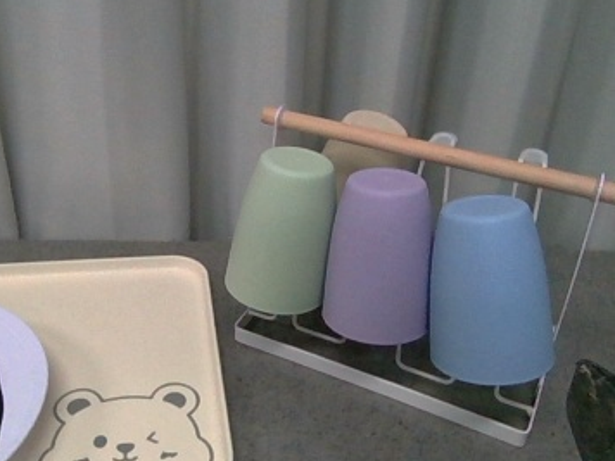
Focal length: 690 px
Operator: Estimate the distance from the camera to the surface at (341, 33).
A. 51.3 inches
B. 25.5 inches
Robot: B
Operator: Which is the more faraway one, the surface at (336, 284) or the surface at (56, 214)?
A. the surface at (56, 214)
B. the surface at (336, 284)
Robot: A
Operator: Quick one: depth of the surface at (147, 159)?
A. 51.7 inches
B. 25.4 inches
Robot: B
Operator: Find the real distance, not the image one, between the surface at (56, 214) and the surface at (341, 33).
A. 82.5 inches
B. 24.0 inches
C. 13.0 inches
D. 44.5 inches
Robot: C
